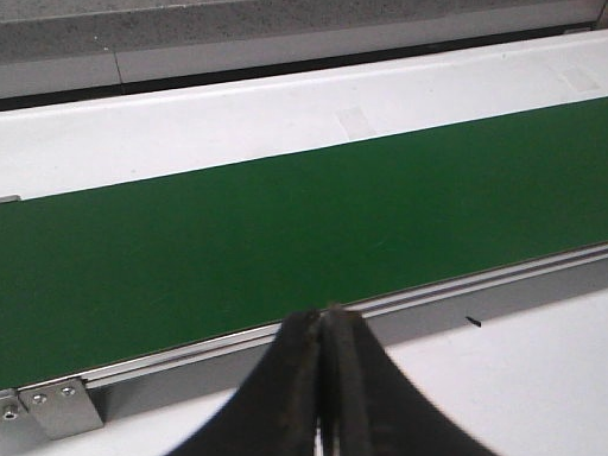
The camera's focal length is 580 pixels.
what depth is point <347, 232> at
Round it.
Answer:
42 cm.
Give the depth of point <549, 384> relative to the camera. Round it.
Answer:
42 cm.
Checking: how far is point <520, 170> from point <347, 232>? Round it.
Answer:
16 cm.
In terms of depth, which comes first from the camera: point <365, 67> or point <520, 170>?
Answer:
Point <520, 170>.
